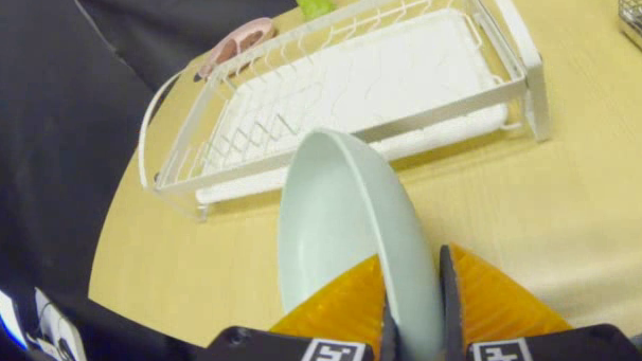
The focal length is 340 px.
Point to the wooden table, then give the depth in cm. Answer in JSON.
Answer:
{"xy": [638, 183], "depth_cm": 17.4}

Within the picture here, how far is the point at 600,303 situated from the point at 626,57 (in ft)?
0.97

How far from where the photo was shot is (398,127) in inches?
9.40

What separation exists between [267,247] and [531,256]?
246 millimetres

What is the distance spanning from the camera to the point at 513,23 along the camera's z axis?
0.17m

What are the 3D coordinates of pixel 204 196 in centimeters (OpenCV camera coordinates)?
(-14.3, 2.7, 40.0)

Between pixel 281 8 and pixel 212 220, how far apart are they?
690 millimetres

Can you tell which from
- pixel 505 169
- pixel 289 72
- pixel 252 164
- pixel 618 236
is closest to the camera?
pixel 618 236

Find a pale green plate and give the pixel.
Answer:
(341, 215)

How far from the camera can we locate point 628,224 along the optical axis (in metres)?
0.17

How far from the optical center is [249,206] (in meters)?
0.40

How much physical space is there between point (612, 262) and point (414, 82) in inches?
11.64

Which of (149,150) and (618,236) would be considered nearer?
(618,236)

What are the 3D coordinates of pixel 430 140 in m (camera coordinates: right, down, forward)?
(0.093, -0.039, 0.280)

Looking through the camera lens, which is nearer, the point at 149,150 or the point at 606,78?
the point at 606,78

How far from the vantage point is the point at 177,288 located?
388 mm

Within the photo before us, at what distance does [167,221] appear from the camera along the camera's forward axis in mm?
479

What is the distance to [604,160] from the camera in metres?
0.20

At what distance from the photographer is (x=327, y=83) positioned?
1.468 feet

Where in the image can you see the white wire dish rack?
(362,82)
